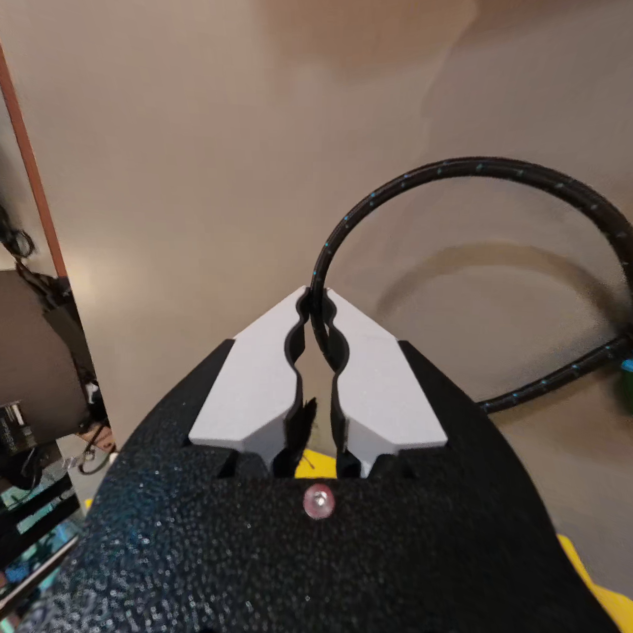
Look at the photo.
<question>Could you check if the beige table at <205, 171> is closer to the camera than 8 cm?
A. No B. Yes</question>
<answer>A</answer>
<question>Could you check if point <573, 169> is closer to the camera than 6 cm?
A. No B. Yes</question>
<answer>A</answer>
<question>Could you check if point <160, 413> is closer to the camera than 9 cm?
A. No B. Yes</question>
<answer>B</answer>
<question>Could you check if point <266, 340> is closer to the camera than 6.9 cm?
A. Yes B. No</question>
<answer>B</answer>
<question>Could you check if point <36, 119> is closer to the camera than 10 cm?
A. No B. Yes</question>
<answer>A</answer>
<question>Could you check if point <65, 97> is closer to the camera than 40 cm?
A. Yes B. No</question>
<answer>A</answer>
